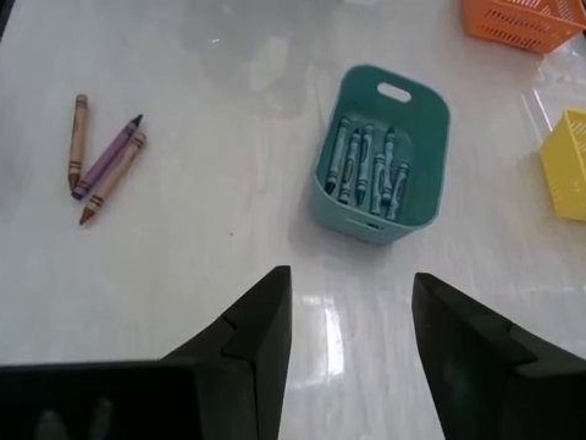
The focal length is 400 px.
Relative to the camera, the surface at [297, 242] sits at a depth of 0.339m.
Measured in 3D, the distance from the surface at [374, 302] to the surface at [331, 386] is 0.077m.
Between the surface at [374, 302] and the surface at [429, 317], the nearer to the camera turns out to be the surface at [429, 317].
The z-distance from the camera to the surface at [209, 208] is 0.338m.
